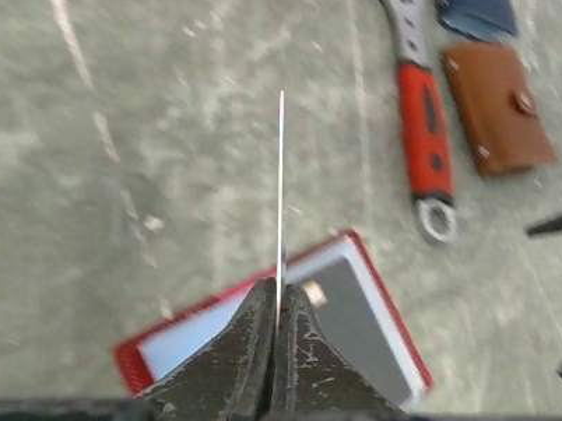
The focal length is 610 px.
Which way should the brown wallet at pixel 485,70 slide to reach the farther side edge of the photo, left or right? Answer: Left
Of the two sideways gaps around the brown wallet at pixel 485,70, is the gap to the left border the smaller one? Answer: No
